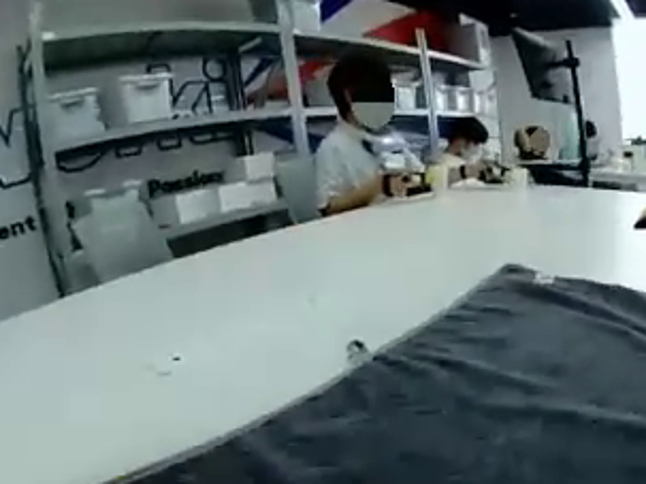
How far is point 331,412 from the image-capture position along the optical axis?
1.107ft

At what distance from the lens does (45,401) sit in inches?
16.70

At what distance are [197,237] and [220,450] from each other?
8.675 feet

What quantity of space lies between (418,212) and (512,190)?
0.61 m

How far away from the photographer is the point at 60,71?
7.254ft

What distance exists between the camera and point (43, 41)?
1.66 m

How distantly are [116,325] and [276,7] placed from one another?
2530mm

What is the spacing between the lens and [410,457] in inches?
10.50

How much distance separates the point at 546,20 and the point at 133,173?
224.70 inches

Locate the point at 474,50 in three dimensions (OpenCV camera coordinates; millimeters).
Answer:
(1756, -2356, 4816)

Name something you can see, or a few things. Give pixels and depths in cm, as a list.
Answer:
- white table [84,401]: 41.7 cm
- dark towel [510,423]: 29.1 cm

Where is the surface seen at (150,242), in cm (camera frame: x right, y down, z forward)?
(-65.5, -1.7, 162.9)

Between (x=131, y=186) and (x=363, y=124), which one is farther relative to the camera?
(x=131, y=186)

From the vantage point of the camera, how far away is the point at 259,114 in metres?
2.48

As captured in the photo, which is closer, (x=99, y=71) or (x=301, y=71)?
(x=99, y=71)

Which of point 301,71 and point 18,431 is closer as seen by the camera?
point 18,431

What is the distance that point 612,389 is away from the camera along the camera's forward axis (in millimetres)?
306

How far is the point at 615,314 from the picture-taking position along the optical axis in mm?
438
